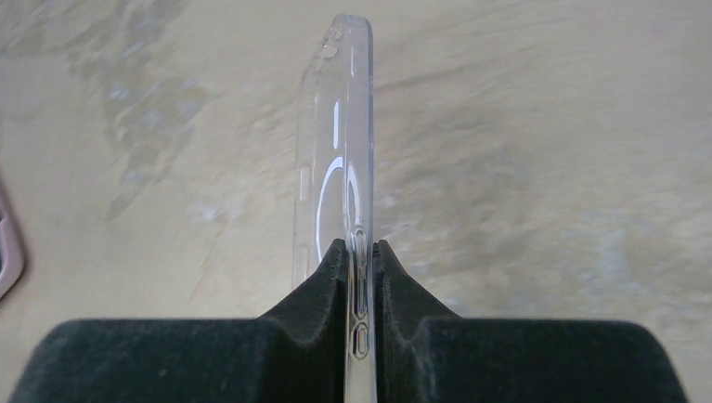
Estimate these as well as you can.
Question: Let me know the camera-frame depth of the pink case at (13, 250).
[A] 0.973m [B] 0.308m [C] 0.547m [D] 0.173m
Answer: [B] 0.308m

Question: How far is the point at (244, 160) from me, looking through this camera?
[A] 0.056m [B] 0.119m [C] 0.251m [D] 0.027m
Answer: [C] 0.251m

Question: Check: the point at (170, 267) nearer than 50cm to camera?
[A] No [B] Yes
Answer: [B] Yes

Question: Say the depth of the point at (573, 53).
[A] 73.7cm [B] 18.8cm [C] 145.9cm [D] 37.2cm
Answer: [B] 18.8cm

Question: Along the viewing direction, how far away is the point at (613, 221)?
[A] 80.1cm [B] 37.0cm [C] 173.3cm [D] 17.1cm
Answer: [D] 17.1cm

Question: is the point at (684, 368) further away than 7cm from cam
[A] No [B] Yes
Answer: [B] Yes

